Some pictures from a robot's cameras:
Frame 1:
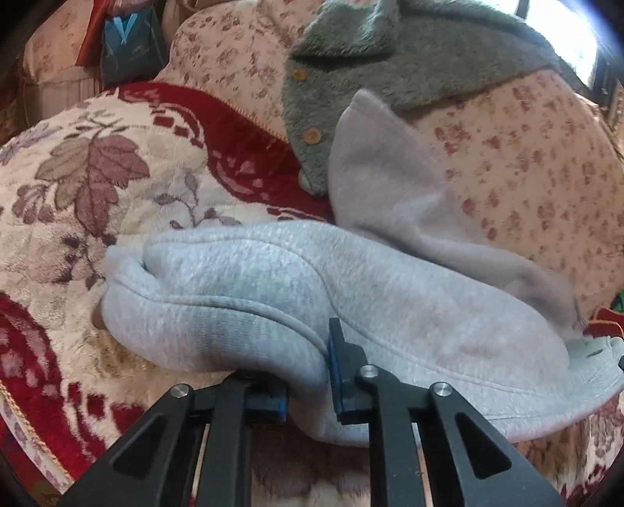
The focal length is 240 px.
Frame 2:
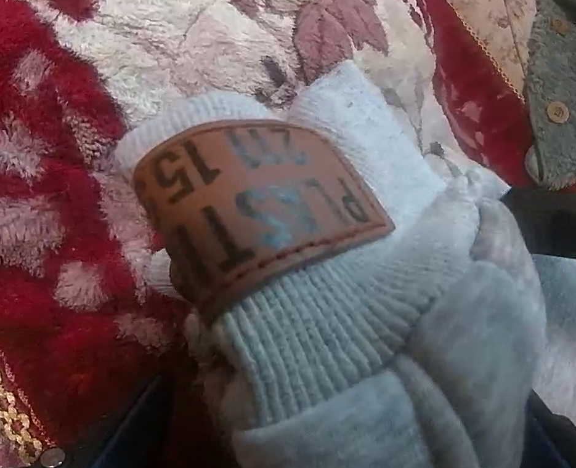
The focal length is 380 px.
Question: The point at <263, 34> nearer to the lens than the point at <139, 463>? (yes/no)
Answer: No.

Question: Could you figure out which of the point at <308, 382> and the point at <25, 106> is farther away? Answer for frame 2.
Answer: The point at <25, 106>, I'd say.

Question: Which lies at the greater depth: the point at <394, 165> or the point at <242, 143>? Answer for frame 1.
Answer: The point at <242, 143> lies farther out.

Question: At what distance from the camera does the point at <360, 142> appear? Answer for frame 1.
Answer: That's 9 inches.

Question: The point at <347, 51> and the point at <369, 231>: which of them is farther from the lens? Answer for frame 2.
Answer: The point at <347, 51>, by depth.

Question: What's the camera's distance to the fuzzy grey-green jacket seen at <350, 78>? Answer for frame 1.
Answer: Its depth is about 11 inches.

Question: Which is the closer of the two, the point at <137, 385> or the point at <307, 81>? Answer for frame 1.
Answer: The point at <137, 385> is nearer.

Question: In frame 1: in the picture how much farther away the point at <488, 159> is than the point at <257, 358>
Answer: Approximately 9 inches.

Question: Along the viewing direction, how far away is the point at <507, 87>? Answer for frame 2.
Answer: About 14 inches from the camera.

